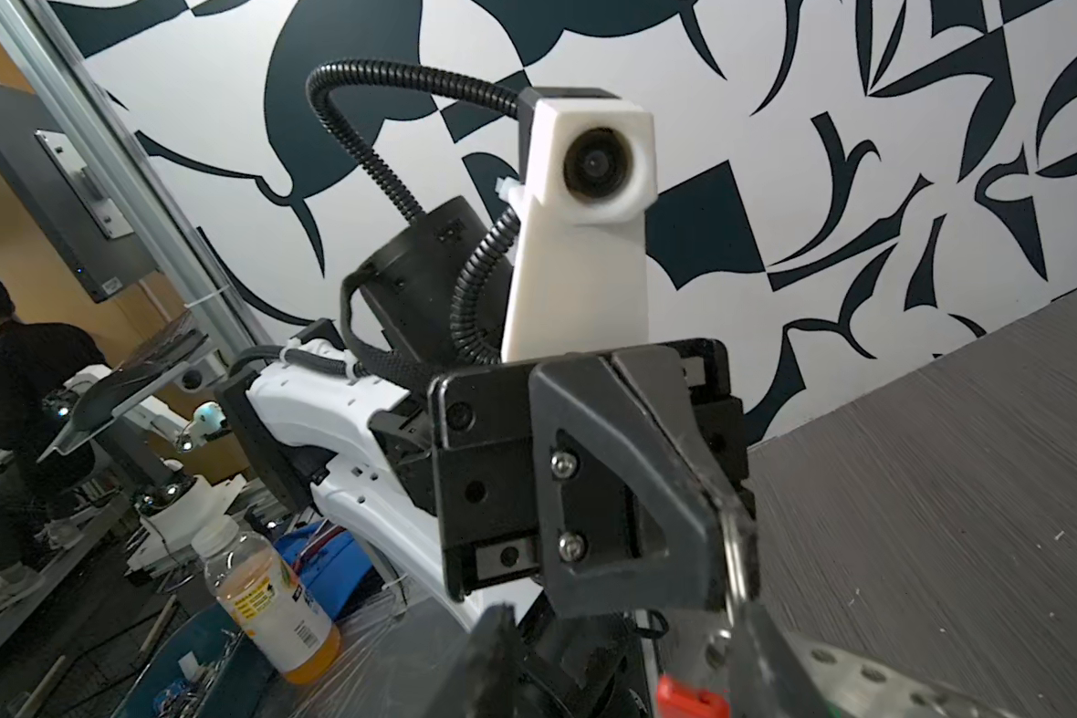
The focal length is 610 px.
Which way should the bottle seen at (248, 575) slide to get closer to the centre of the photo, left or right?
Right
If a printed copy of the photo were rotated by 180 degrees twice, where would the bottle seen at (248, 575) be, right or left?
Left
